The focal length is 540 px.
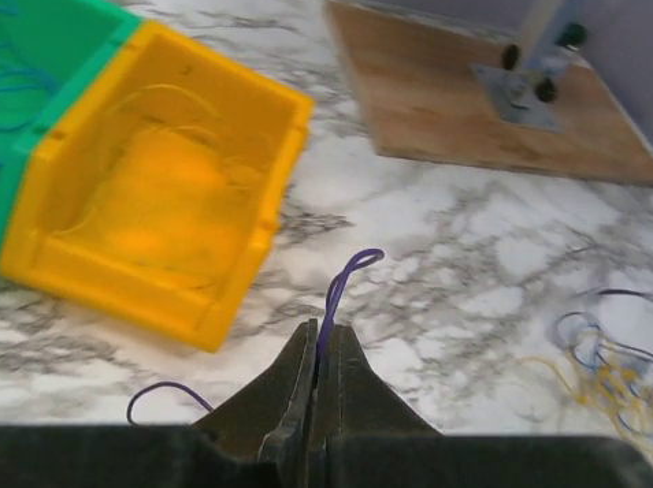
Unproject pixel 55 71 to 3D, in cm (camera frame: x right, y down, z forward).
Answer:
(-18.9, -12.0, 38.7)

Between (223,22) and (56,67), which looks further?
(223,22)

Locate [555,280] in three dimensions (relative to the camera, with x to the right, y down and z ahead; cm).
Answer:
(21.3, 3.4, 48.9)

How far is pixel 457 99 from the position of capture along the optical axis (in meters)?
0.584

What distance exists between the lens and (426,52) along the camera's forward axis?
2.031 feet

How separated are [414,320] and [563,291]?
177 millimetres

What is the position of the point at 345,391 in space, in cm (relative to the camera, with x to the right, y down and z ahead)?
(0.3, 2.6, 9.3)

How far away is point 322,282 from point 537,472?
356 mm

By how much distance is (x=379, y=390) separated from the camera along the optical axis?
0.095 m

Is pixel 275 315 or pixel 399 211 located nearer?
pixel 275 315

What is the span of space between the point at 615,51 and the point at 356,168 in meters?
0.600

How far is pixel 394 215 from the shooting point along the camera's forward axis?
0.458 meters

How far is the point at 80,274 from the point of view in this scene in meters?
0.280

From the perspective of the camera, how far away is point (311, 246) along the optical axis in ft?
1.318

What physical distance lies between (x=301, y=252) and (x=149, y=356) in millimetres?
134

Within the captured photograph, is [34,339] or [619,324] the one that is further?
[619,324]

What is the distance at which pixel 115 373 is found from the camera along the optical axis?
29.6 centimetres

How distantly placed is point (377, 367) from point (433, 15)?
53.0 centimetres

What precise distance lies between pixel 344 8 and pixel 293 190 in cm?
28.5

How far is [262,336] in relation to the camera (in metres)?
0.343

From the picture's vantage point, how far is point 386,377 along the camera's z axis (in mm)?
359

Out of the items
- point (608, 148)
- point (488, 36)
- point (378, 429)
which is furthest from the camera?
point (488, 36)

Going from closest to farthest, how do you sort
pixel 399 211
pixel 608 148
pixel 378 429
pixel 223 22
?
pixel 378 429, pixel 399 211, pixel 223 22, pixel 608 148
